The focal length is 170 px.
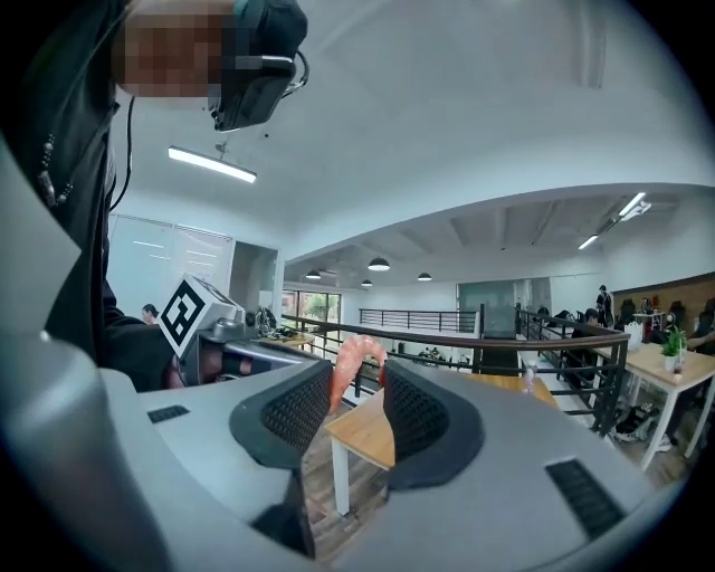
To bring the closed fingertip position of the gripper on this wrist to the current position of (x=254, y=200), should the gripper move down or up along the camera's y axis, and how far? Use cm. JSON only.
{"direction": "up", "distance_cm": 146.3}

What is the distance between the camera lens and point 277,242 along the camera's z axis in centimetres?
271.2

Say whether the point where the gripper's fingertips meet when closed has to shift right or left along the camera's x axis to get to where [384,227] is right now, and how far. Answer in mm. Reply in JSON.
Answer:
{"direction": "right", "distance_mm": 286}

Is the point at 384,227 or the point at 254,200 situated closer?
the point at 384,227

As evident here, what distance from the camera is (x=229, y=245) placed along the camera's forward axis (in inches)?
86.08

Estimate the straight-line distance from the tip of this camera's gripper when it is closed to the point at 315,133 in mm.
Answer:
2524

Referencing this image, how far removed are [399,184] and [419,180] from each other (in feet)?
0.694

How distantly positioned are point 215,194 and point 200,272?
1.195 meters

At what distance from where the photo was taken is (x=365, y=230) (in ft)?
5.669

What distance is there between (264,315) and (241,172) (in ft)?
5.409

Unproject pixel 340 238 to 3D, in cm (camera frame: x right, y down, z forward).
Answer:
(-18.9, -56.8, 197.8)

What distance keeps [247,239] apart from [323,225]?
127.3 cm

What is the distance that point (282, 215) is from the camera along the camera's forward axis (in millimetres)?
2738

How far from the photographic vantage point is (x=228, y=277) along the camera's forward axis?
85.86 inches

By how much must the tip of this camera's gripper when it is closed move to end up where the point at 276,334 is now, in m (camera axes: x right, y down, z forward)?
(-0.926, 0.516, 1.748)

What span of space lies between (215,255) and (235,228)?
518 millimetres

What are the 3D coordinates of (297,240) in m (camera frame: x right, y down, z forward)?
(-0.950, -0.741, 2.645)

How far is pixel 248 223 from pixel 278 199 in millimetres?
700

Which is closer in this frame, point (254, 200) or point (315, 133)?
point (315, 133)

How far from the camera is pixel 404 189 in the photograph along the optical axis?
4.781 feet

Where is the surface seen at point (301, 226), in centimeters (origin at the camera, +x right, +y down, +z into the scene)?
(-89.1, -97.4, 260.7)

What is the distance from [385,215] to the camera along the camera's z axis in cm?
157.8

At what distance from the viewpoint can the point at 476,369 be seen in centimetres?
101.1

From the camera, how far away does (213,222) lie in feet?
6.613
